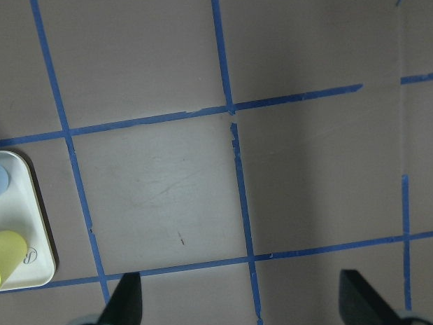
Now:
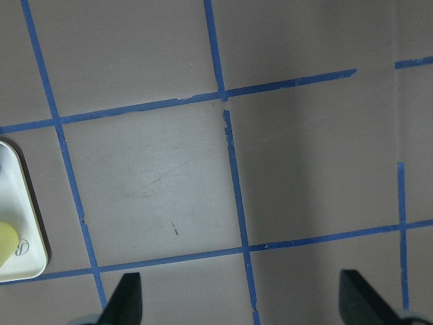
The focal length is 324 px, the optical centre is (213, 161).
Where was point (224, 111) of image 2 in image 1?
[232, 124]
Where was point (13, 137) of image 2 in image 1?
[24, 148]
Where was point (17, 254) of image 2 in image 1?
[26, 262]
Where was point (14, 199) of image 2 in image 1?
[23, 209]
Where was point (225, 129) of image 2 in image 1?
[232, 141]
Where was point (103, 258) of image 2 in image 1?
[109, 267]
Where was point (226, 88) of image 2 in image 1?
[233, 102]
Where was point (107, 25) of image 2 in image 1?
[117, 39]
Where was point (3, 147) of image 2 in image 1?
[14, 158]
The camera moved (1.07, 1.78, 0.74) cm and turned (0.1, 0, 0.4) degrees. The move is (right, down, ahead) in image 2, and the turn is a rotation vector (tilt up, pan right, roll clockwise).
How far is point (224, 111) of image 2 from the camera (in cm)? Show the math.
In image 1: (232, 124)
Lens distortion: small
Without the rotation = (232, 124) rotated by (-0.1, 0, -0.4) degrees = (232, 124)
Shift in y = 124 - 111 = 13 px
Pixels from centre = 124 - 161 = -37 px
Depth = (focal length * move down - pixels from centre * move ahead) / shift = (324 * 1.78 - (-37) * 0.74) / 13 = (576.72 - (-27.38)) / 13 = 604.1 / 13 = 46.5 cm
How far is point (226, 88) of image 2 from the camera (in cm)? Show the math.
In image 1: (233, 102)
Lens distortion: small
Without the rotation = (233, 102) rotated by (-0.1, 0, -0.4) degrees = (233, 102)
Shift in y = 102 - 88 = 14 px
Pixels from centre = 102 - 161 = -59 px
Depth = (focal length * move down - pixels from centre * move ahead) / shift = (324 * 1.78 - (-59) * 0.74) / 14 = (576.72 - (-43.66)) / 14 = 620.38 / 14 = 44.3 cm
